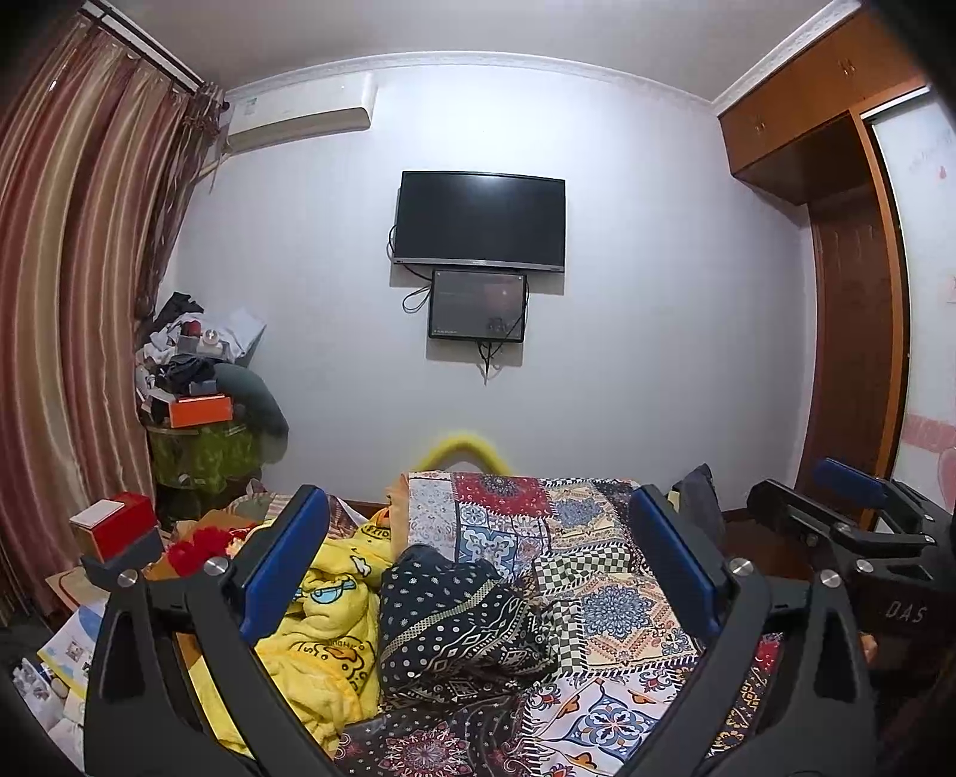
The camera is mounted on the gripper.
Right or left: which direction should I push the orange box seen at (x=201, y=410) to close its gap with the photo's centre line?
Right.
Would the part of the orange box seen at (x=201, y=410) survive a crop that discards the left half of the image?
No.
